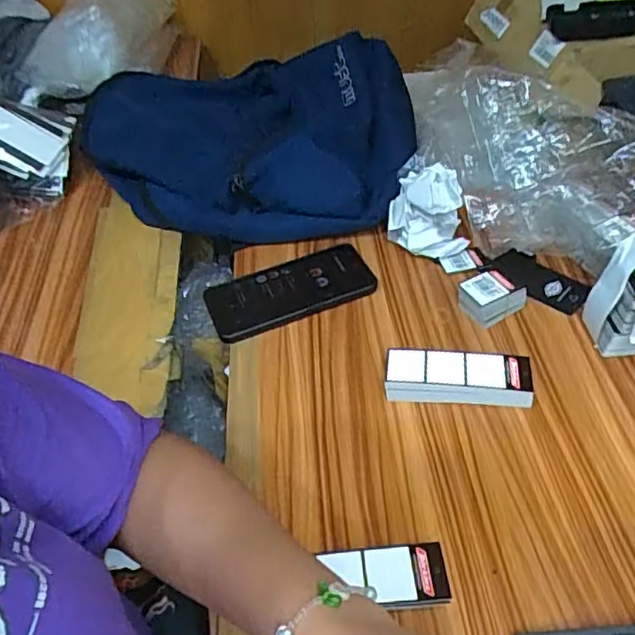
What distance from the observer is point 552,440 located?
18.38 inches

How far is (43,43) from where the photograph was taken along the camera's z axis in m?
0.86

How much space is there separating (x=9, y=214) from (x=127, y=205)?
14.6 centimetres

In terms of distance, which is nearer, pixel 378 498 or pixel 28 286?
pixel 378 498

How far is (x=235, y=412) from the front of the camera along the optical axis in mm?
518

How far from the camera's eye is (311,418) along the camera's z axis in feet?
1.64

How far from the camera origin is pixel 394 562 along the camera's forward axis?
15.28 inches

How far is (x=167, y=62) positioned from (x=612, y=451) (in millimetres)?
1011

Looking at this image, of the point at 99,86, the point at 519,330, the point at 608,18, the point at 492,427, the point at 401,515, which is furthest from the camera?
the point at 99,86

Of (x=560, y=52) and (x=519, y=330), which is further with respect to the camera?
(x=560, y=52)

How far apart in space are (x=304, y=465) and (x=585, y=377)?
26.6 cm

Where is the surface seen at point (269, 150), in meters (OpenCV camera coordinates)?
(-0.056, -0.195, 0.667)

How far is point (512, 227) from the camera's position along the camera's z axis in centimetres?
55.1

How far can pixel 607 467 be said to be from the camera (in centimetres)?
44.9

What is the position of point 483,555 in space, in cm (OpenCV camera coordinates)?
(11.7, 16.8, 40.3)

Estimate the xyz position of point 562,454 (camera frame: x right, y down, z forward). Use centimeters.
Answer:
(19.7, 11.0, 45.8)

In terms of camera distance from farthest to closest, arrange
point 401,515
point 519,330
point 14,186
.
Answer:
point 14,186 → point 519,330 → point 401,515

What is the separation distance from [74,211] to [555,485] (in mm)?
640

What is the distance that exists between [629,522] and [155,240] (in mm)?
562

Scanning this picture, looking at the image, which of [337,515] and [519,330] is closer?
[337,515]

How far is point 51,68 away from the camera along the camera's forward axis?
2.834 feet

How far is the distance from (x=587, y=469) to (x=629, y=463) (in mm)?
34

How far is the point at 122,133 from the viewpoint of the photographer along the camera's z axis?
80.8cm
